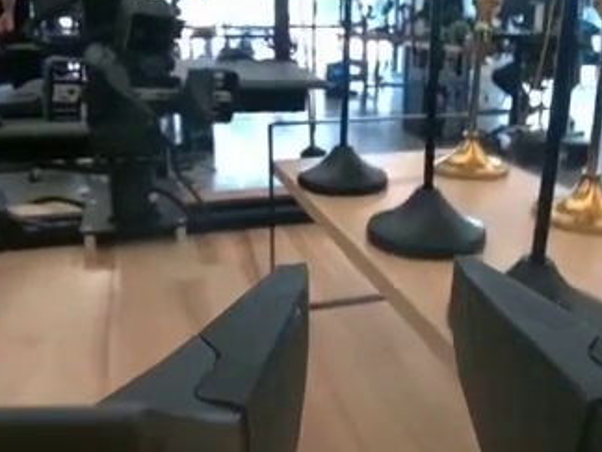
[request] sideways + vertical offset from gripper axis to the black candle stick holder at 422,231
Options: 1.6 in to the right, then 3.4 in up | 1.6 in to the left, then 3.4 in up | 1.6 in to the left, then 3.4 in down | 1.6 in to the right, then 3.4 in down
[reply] 1.6 in to the right, then 3.4 in down
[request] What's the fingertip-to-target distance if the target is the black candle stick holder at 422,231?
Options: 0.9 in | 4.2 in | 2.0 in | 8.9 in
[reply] 8.9 in
